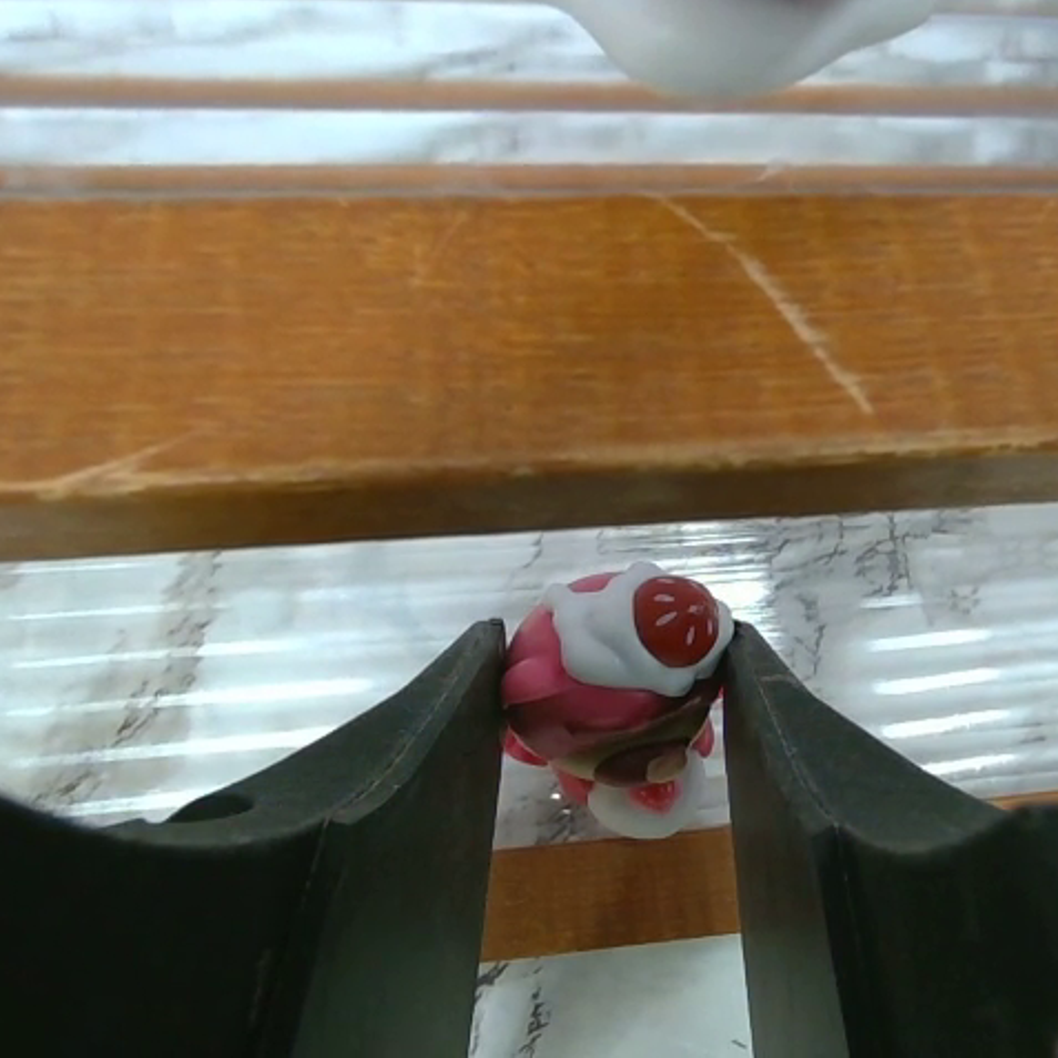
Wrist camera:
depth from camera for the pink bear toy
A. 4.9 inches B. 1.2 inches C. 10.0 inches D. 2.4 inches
A
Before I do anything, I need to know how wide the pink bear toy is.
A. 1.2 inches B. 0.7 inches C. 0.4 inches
A
